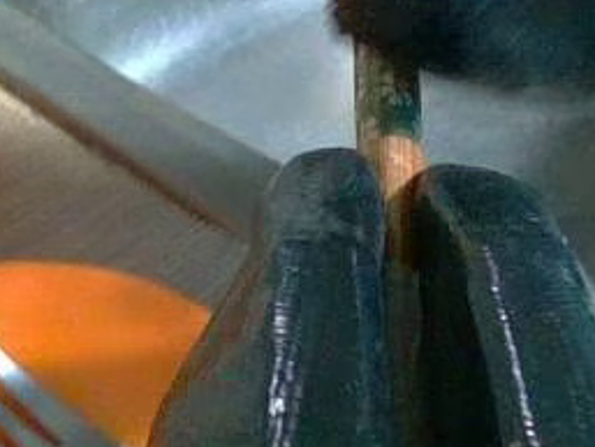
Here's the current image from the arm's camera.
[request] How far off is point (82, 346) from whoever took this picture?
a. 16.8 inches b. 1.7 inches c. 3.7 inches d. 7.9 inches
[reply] d
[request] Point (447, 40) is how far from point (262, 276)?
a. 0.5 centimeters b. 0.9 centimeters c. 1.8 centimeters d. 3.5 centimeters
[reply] d
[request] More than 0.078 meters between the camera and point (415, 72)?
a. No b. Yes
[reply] b
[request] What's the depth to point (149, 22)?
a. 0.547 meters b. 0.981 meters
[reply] a
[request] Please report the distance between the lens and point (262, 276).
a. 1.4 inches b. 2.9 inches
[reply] b
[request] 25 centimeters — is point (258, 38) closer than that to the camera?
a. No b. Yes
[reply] a
